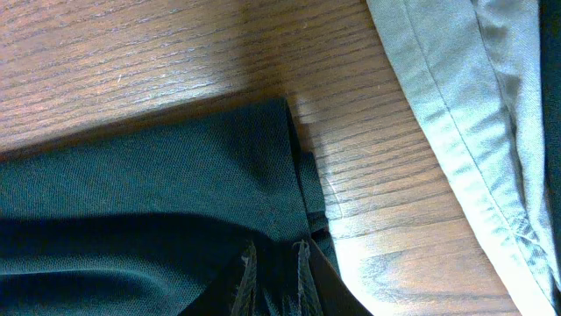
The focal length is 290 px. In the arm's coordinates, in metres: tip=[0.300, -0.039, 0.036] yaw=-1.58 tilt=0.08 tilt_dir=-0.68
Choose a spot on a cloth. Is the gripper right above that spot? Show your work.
Cloth: pixel (462, 44)
Spot straight below the gripper: (274, 205)
Gap right in the picture ≈ 0.073 m
Gap up in the picture ≈ 0.069 m
Picture right, in the arm's axes = (cos(yaw), sin(yaw)) = (cos(-1.58), sin(-1.58)) = (-0.009, -1.000)
Picture up, in the arm's axes = (-sin(yaw), cos(yaw)) = (1.000, -0.009)
Move = gap right × picture right + gap up × picture up = 0.073 × (-0.009, -1.000) + 0.069 × (1.000, -0.009) = (0.068, -0.074) m
Target = tip + move = (0.300, -0.039) + (0.068, -0.074) = (0.368, -0.113) m
Distance to move = √(0.068² + (-0.074)²) = 0.100 m
Lined up (within 0.02 m)? 0.100 ≥ 0.02, so no
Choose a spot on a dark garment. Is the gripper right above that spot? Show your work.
Dark garment: pixel (164, 222)
Spot straight below the gripper: (274, 205)
Gap right in the picture ≈ -0.053 m
Gap up in the picture ≈ -0.012 m
Picture right, in the arm's axes = (cos(yaw), sin(yaw)) = (cos(-1.58), sin(-1.58)) = (-0.009, -1.000)
Picture up, in the arm's axes = (-sin(yaw), cos(yaw)) = (1.000, -0.009)
Move = gap right × picture right + gap up × picture up = -0.053 × (-0.009, -1.000) + (-0.012) × (1.000, -0.009) = (-0.012, 0.053) m
Target = tip + move = (0.300, -0.039) + (-0.012, 0.053) = (0.288, 0.014) m
Distance to move = √((-0.012)² + 0.053²) = 0.054 m
Lined up (within 0.02 m)? 0.054 ≥ 0.02, so no
